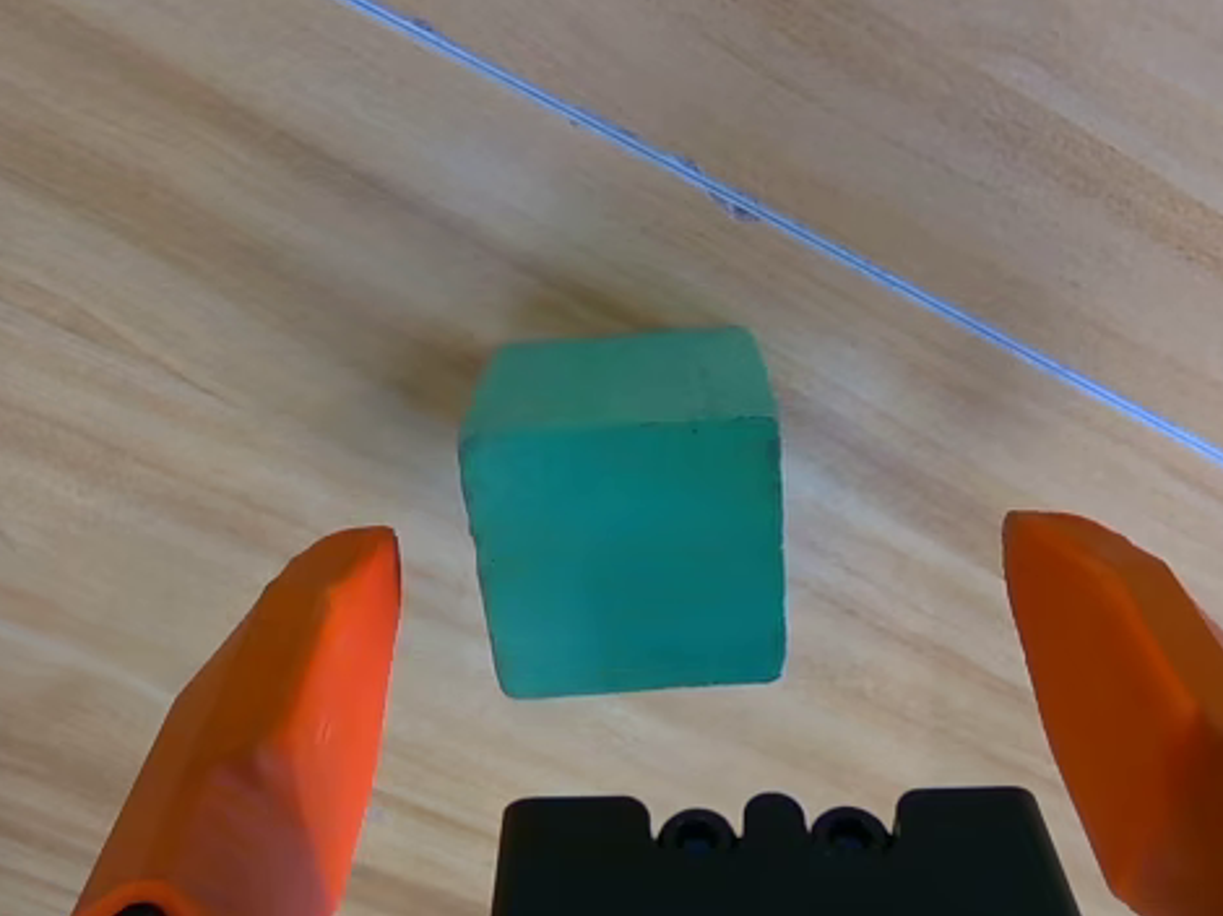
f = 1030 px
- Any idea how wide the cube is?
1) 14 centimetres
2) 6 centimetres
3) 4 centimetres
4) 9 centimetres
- 3
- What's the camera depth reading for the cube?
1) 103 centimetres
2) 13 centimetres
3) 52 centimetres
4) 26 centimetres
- 2
